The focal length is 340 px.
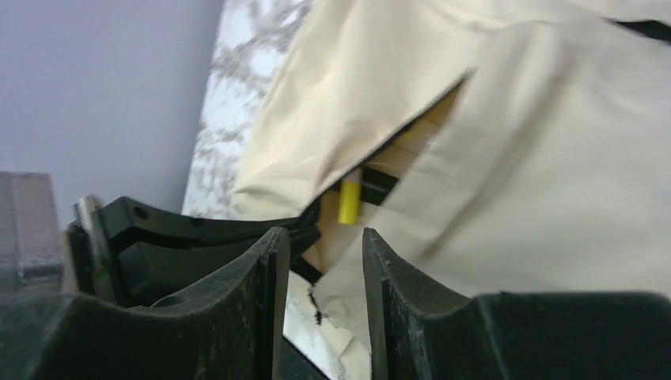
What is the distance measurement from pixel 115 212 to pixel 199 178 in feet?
1.766

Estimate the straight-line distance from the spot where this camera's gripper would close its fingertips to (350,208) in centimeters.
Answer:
9.4

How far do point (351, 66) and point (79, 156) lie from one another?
60.8 centimetres

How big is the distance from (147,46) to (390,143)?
0.620 m

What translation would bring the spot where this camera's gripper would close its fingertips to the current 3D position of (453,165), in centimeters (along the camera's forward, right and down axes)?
(5.4, 7.4, -3.4)

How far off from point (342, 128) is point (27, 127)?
61.4 centimetres

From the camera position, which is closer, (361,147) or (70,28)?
(361,147)

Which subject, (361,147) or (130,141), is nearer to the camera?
(361,147)

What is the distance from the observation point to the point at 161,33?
2.152ft

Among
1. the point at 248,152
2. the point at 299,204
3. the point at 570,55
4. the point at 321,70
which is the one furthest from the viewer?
the point at 248,152

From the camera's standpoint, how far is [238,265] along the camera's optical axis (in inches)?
3.90

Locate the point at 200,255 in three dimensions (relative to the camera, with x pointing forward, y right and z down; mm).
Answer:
(171, -69, 32)

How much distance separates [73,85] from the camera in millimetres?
590

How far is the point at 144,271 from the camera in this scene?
0.457 ft

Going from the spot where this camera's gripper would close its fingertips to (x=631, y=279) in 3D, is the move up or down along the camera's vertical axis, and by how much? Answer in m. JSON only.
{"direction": "down", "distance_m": 0.023}

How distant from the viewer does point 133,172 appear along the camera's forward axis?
68.6cm

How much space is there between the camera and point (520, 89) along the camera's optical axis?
0.185 meters

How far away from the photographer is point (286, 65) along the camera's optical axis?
1.054 ft

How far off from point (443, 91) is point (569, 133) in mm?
76

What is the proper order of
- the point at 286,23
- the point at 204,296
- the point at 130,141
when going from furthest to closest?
the point at 130,141
the point at 286,23
the point at 204,296

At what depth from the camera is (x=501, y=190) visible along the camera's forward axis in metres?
0.201

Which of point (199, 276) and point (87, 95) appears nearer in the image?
point (199, 276)

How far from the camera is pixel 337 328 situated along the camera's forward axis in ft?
1.064

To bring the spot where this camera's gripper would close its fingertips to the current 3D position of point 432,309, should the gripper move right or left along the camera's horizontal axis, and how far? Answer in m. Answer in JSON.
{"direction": "right", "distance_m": 0.023}

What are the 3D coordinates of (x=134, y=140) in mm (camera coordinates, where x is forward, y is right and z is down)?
(671, -401, -102)

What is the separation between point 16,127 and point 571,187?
2.490ft

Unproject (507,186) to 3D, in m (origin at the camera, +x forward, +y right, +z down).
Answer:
(0.199, 0.099, -0.003)
